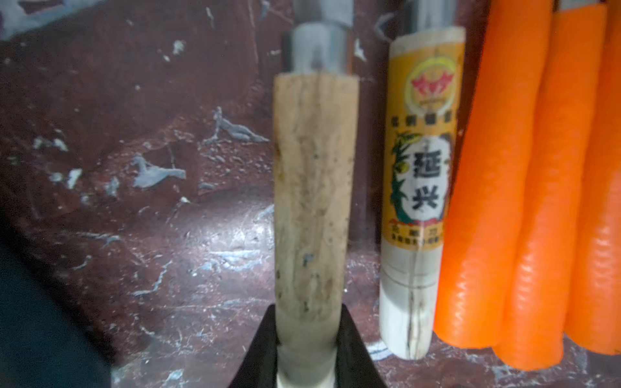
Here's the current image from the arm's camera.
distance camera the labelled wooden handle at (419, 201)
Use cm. 7.6cm
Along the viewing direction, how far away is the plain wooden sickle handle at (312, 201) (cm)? 5.4cm
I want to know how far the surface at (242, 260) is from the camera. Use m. 0.115m
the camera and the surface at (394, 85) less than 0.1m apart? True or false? true
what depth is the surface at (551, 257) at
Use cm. 8.7cm
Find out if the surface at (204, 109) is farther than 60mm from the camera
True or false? true
